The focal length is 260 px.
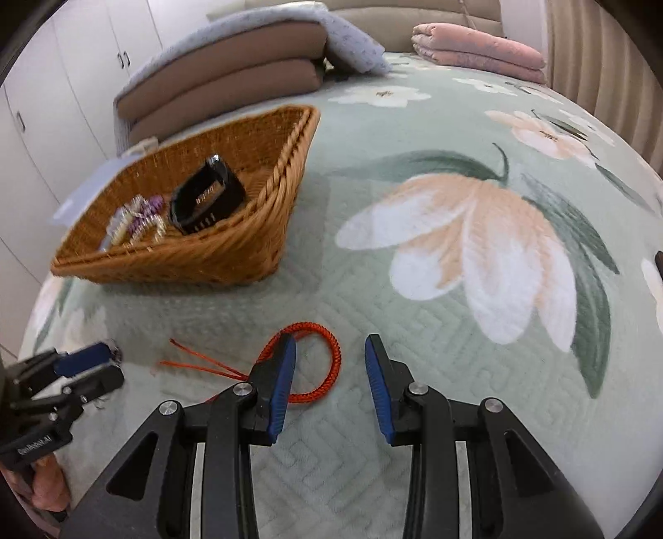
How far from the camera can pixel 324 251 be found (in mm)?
162

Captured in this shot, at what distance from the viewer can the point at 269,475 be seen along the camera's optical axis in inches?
3.48

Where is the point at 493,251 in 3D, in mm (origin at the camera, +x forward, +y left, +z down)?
(139, -104, -16)

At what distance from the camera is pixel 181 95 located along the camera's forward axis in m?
0.454

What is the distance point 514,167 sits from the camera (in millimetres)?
191

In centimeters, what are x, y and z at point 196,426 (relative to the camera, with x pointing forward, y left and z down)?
(6.0, 4.1, 4.6)

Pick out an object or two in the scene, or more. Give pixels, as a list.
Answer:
- red cord bracelet [315, 361]

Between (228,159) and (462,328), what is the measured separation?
25.3 cm

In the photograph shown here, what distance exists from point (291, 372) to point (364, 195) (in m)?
0.143

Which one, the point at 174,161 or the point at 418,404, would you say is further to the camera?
the point at 174,161

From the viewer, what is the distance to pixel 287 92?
47.8 centimetres

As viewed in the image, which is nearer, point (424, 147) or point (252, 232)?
point (252, 232)

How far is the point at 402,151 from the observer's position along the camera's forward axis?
22.6 cm

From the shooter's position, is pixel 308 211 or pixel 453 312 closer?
pixel 453 312

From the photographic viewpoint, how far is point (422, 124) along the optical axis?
0.884 feet

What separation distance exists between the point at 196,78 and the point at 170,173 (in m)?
0.439

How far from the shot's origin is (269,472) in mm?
89

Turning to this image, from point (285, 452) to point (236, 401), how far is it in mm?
50
